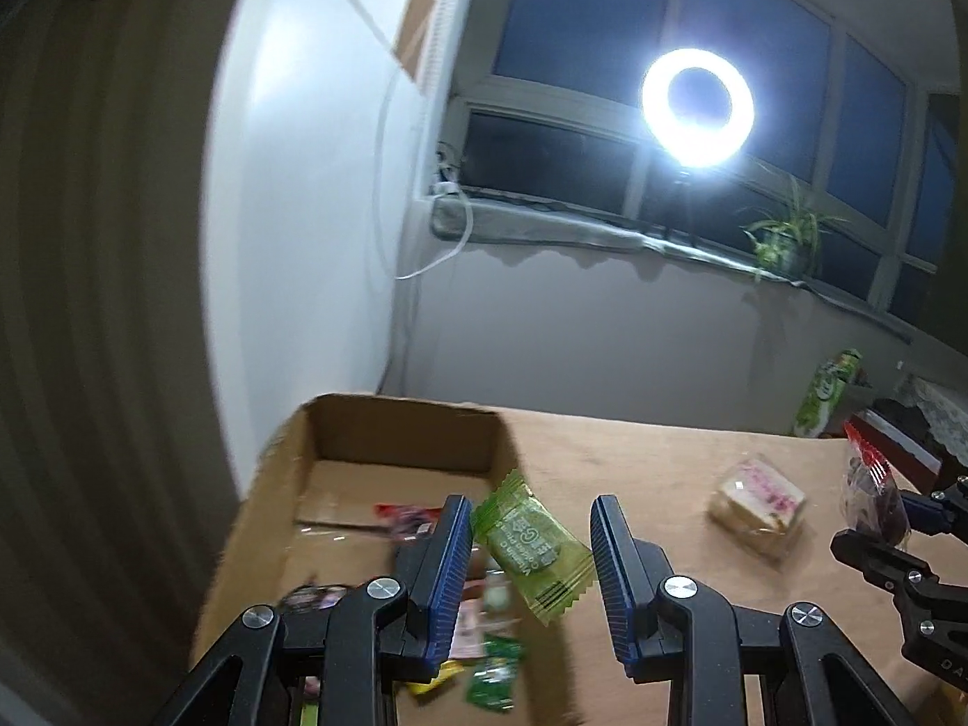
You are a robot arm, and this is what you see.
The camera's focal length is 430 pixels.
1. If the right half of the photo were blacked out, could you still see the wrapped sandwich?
no
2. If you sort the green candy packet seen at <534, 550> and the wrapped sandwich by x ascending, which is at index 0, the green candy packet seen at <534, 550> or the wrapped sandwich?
the green candy packet
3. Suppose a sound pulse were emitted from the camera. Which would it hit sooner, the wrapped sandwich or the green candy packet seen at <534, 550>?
the green candy packet
